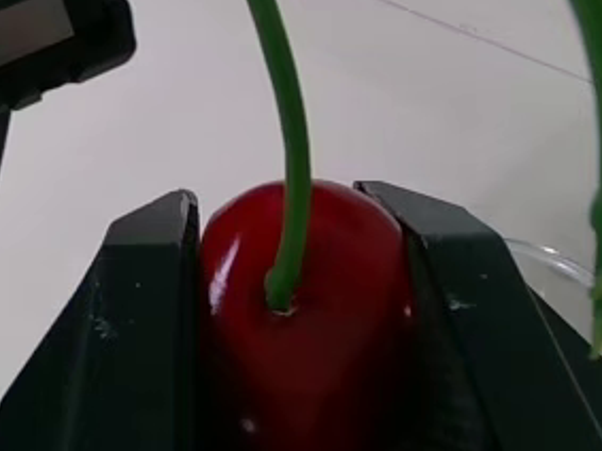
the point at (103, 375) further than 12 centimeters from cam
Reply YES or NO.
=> NO
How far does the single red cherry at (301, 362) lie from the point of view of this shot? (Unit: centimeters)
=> Close to 7.3 centimeters.
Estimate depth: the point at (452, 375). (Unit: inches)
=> The camera is 2.7 inches from the point at (452, 375).
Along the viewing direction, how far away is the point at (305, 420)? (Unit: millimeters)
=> Close to 73 millimeters.
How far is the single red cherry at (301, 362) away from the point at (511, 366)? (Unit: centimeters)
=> About 1.7 centimeters apart.
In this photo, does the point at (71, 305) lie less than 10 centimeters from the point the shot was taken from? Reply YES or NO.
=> YES
